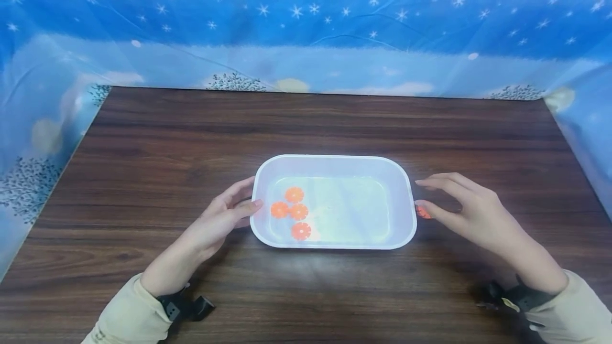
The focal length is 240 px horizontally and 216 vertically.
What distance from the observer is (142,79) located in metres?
0.520

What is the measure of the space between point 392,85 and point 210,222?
471mm

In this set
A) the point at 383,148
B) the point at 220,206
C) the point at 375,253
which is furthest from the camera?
the point at 383,148

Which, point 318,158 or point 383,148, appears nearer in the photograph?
point 318,158

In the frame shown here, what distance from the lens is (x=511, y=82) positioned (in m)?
0.518

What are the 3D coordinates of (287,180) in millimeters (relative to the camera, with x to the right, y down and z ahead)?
(-40, 13, 429)

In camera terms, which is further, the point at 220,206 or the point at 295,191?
the point at 295,191

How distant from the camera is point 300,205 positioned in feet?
1.371

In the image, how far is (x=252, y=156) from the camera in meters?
0.465

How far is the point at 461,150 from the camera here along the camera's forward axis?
1.573 ft

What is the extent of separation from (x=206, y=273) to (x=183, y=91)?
0.431 meters

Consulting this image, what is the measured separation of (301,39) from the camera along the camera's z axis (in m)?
0.435

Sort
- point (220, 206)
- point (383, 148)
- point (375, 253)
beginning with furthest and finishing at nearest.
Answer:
point (383, 148) > point (375, 253) > point (220, 206)

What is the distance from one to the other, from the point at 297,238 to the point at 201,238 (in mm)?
158

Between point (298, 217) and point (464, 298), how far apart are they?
0.947 feet

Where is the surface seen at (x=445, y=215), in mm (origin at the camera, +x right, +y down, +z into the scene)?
(175, 60, 310)

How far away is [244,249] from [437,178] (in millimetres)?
314

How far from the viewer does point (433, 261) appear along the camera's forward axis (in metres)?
0.390

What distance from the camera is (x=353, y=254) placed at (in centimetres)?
39.5

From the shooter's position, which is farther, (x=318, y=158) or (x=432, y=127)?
(x=432, y=127)

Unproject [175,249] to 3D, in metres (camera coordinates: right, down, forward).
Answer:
(-0.159, 0.100, 0.283)

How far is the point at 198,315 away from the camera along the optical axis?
322 millimetres

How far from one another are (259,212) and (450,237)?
326mm
